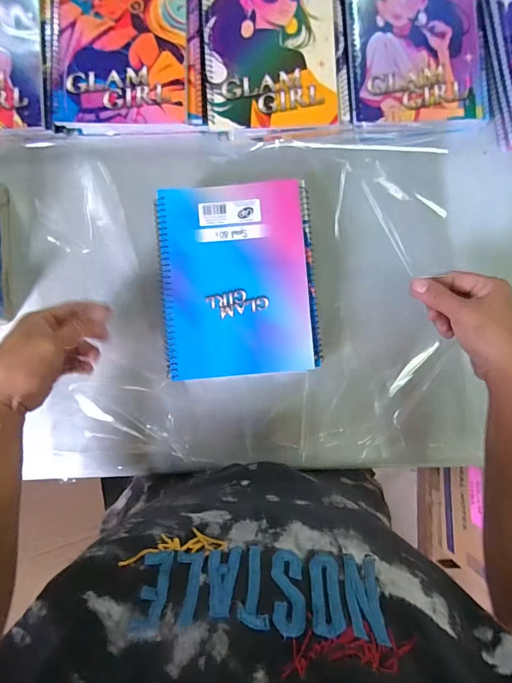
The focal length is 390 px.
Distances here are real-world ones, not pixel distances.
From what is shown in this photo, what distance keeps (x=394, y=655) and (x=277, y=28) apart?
1.895ft

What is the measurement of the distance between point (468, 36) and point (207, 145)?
0.320 meters

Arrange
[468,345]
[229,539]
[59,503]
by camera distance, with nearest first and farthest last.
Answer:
[229,539]
[468,345]
[59,503]

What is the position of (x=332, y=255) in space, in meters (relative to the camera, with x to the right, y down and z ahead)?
(0.089, -0.099, 0.468)

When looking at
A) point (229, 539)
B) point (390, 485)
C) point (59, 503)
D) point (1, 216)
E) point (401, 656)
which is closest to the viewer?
point (401, 656)

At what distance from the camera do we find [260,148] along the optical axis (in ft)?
1.581

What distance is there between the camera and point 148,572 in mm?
212

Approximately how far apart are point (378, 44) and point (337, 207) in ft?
0.604

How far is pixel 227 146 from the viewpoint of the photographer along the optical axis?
1.577 ft

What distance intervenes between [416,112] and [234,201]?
0.776ft

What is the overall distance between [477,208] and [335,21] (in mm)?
269

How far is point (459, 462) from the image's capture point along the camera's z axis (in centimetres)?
44.3

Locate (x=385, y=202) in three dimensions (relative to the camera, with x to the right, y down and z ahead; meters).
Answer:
(0.152, -0.161, 0.472)

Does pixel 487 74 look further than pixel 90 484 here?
No

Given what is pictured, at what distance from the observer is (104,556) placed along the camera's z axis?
0.225 m

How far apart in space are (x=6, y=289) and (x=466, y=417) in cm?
54.7

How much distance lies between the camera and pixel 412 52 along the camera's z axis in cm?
46.3

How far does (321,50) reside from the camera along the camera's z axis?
0.463 metres

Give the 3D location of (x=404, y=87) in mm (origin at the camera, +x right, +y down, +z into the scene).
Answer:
(167, -284, 459)

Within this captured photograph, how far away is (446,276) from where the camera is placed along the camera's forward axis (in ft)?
1.221

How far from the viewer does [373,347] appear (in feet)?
1.576

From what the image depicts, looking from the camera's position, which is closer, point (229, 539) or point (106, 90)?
point (229, 539)
